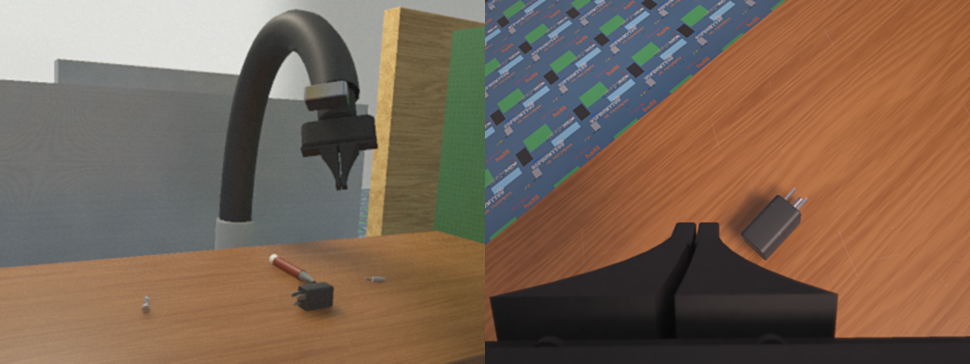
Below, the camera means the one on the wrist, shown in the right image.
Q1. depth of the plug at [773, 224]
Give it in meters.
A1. The depth is 0.260 m.

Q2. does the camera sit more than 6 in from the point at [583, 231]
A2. yes

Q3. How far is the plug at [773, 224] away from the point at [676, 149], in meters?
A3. Just about 0.138 m.

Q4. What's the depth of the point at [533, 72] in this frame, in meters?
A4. I'd estimate 1.352 m.

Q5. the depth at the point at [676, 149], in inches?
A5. The depth is 13.4 in.

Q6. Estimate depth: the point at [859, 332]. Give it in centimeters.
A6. It's 24.7 cm away.

